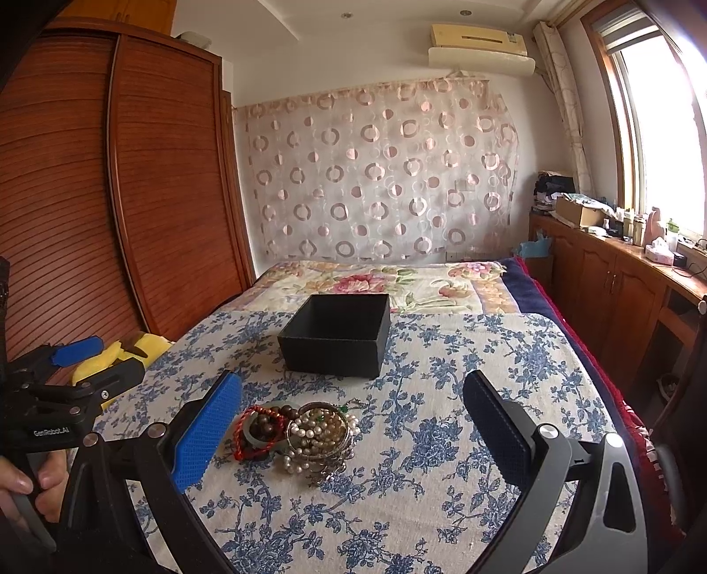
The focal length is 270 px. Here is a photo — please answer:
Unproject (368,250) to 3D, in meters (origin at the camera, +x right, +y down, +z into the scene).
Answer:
(0.139, -0.405, 2.280)

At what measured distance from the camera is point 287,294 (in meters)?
1.292

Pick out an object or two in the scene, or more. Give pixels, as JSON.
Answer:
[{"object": "red cord bracelet", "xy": [245, 435]}, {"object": "wooden cabinet", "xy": [618, 282]}]

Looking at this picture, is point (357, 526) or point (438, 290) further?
point (438, 290)

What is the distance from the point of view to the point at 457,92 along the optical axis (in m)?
1.566

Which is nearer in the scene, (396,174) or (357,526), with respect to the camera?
(357,526)

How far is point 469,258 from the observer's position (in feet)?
6.905

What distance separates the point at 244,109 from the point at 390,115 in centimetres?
132.3

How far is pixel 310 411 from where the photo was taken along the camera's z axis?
25.9cm

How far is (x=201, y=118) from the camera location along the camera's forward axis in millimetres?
991

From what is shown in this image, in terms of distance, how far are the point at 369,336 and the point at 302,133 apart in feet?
7.013

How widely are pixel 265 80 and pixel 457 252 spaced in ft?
7.608

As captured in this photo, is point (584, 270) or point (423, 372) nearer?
point (423, 372)

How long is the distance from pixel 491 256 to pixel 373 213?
1.052 meters

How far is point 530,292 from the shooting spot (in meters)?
1.052

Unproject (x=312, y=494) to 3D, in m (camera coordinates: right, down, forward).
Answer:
(-0.035, 0.172, 0.192)

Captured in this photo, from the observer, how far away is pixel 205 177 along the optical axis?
1115mm

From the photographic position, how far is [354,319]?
0.431 metres
